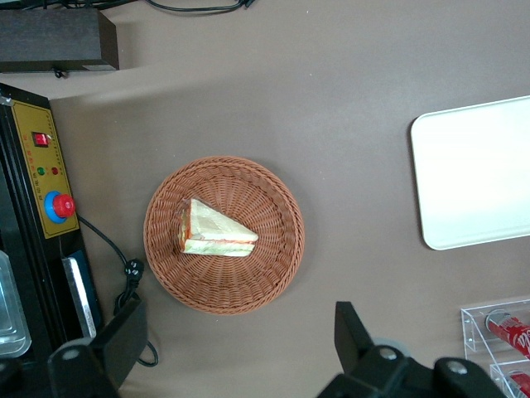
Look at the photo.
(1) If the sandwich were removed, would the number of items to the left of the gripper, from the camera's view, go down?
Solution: yes
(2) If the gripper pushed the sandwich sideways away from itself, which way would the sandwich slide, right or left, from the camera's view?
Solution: left
